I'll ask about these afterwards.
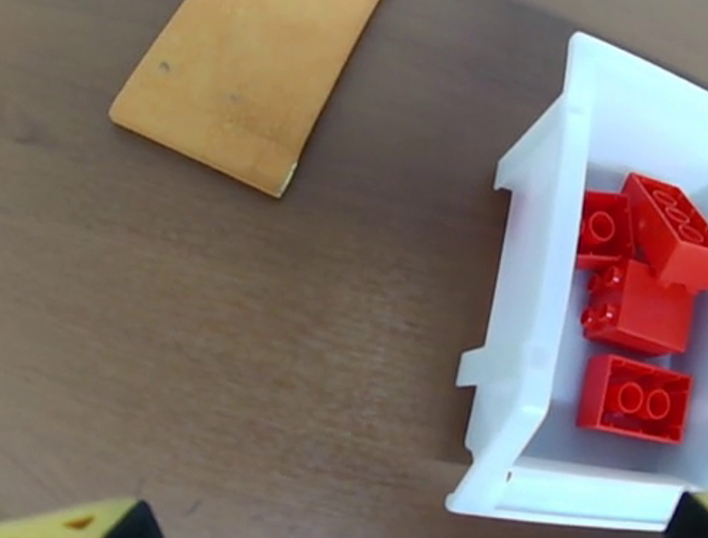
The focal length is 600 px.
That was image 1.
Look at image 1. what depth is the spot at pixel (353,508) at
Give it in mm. ~231 millimeters
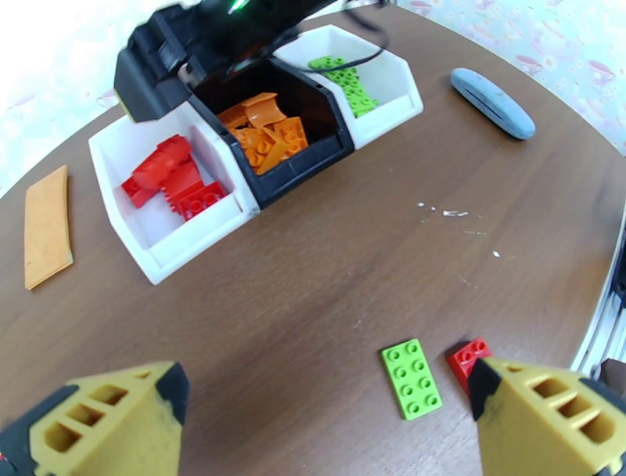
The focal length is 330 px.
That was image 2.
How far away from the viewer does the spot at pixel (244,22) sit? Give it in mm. ~159 millimeters
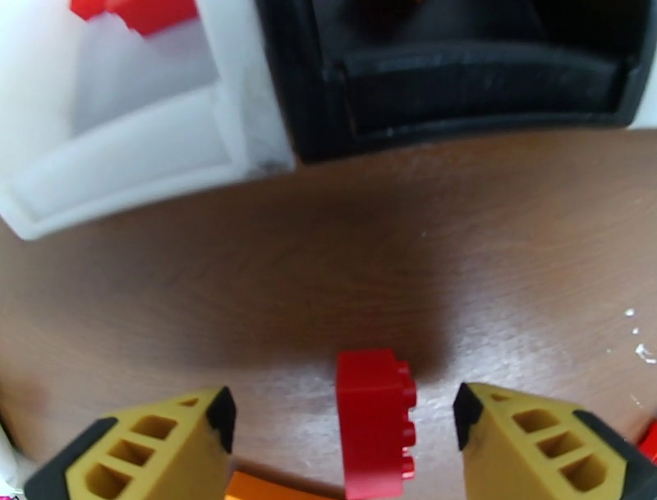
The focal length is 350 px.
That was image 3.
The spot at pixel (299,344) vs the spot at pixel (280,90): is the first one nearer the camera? Nope
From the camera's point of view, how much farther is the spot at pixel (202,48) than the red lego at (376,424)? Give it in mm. ~24 millimeters
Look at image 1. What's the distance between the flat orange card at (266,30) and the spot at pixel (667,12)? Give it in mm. ~252 millimeters
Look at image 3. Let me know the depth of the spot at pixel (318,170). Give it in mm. ~116 millimeters
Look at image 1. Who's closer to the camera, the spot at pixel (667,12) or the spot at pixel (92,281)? The spot at pixel (92,281)
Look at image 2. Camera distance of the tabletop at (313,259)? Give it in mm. ~303 millimeters
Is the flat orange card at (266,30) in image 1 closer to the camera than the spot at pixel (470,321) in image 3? Nope
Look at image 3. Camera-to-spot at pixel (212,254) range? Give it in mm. ~119 millimeters
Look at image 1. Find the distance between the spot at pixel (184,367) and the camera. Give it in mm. ~235 millimeters
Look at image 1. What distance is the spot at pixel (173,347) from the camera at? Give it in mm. ~236 millimeters
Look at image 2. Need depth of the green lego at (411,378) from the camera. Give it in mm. ~234 millimeters
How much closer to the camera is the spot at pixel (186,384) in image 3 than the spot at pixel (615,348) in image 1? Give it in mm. 134 millimeters
